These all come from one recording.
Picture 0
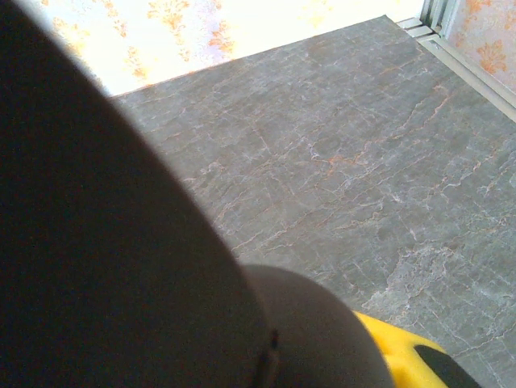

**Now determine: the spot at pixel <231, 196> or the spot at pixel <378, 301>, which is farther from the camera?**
spot at pixel <231, 196>

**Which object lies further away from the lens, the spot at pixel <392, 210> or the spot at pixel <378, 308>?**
spot at pixel <392, 210>

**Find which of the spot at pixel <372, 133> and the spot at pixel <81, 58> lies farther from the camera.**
spot at pixel <81, 58>

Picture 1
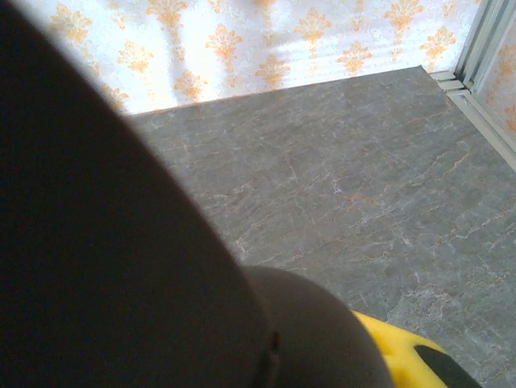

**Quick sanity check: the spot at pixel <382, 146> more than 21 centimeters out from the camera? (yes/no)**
Yes

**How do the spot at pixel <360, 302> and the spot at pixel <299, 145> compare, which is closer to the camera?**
spot at pixel <360, 302>

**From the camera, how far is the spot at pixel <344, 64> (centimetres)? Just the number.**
54.3

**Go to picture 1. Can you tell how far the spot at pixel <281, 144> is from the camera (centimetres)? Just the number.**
47.4

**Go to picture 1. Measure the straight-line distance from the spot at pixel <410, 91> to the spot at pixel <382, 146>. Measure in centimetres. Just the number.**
14.3

